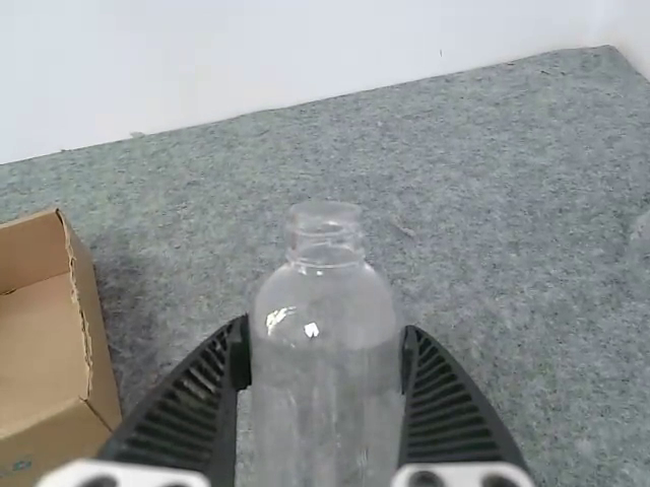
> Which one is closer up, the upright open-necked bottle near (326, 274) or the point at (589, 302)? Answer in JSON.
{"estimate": "upright open-necked bottle near (326, 274)"}
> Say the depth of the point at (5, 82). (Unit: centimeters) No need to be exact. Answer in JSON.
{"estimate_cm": 40}
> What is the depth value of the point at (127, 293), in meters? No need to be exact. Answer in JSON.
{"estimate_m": 0.32}
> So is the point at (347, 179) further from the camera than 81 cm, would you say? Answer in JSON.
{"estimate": false}
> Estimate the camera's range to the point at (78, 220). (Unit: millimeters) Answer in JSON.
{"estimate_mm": 381}
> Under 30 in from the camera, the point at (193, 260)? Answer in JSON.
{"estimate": true}
